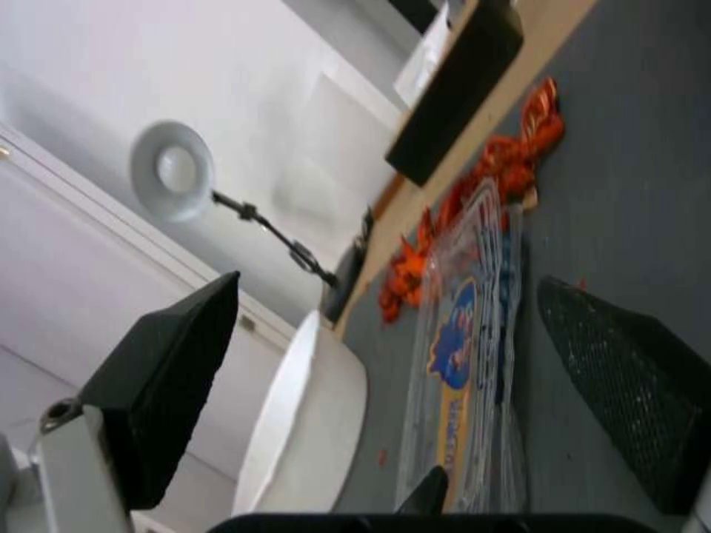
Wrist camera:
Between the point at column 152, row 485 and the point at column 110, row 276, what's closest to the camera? the point at column 152, row 485
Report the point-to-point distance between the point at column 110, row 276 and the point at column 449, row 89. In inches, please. 37.7 in
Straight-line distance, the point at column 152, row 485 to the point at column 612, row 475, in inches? 8.0 in
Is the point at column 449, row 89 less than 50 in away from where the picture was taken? yes
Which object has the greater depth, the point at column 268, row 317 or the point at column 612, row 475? the point at column 268, row 317
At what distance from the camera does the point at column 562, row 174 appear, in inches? 12.1 in
